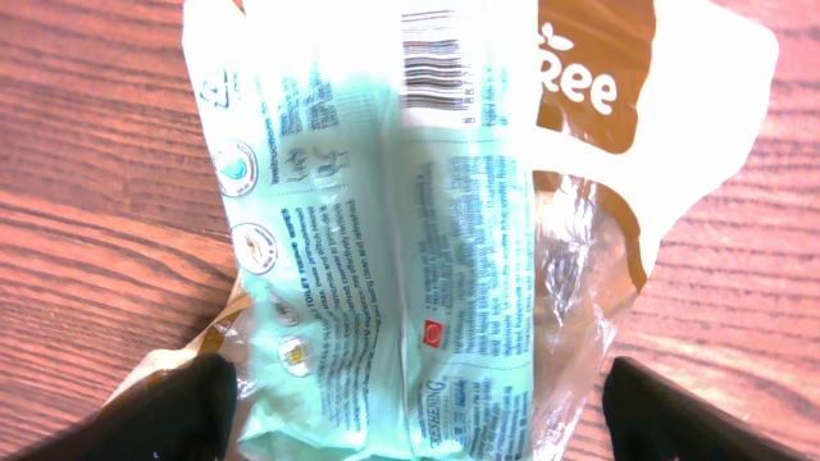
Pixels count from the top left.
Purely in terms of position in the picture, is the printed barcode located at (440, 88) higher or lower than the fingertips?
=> higher
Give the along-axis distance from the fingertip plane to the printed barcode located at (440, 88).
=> 0.010m
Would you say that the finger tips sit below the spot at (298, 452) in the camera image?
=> no
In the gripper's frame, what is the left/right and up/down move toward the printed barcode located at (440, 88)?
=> right 0.006m and up 0.062m
